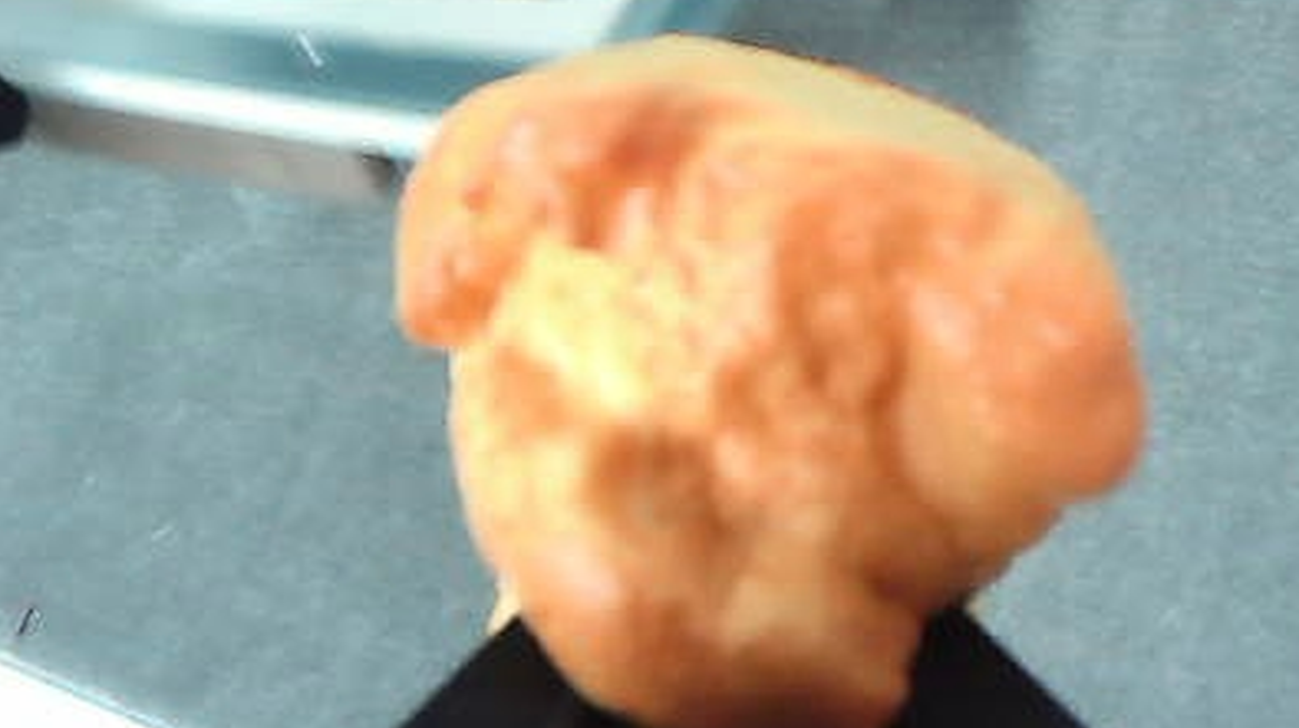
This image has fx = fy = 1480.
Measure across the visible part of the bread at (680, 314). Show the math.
True size: about 4.5 cm
Opposite edges: (453, 109), (979, 584)
Size in pixels = sqrt((979 - 453)^2 + (584 - 109)^2) = 709 px
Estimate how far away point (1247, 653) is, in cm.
28.5
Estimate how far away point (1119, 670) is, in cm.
29.4
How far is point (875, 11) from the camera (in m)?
0.357
